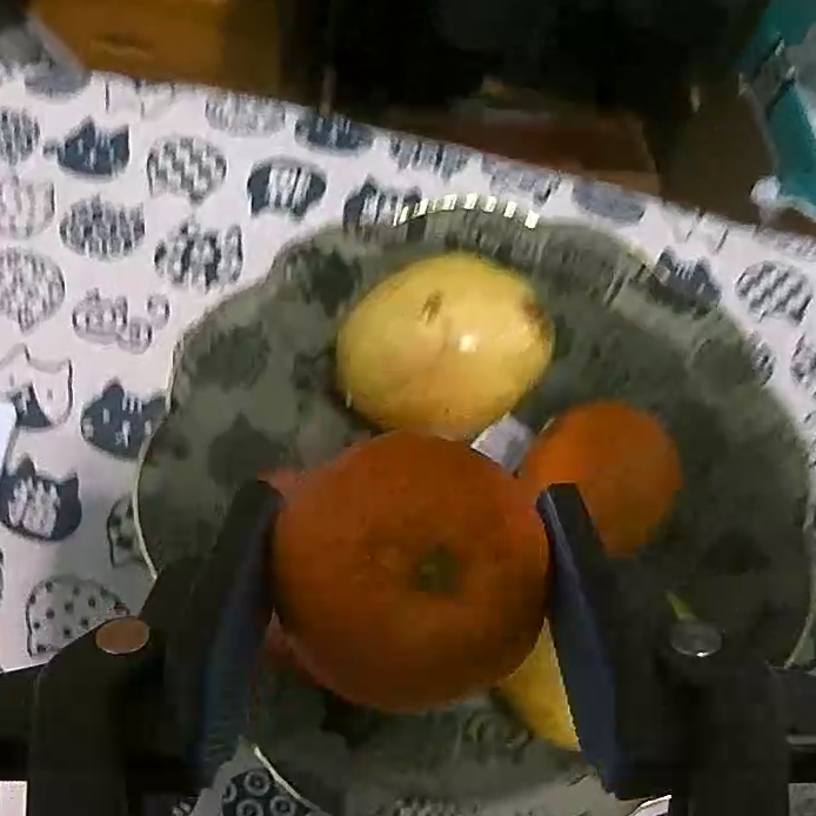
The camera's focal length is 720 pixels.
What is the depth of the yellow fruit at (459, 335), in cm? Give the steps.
Actual span ≈ 7.9 cm
Endpoints: (356, 410), (529, 285)
Apparent span = √((529 - 356)² + (410 - 285)²) = 213 px
Depth = focal length · actual span / apparent span = 720 · 7.9 / 213 = 26.7 cm
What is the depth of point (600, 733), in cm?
6.8
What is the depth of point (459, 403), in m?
0.251
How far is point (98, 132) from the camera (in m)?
0.344
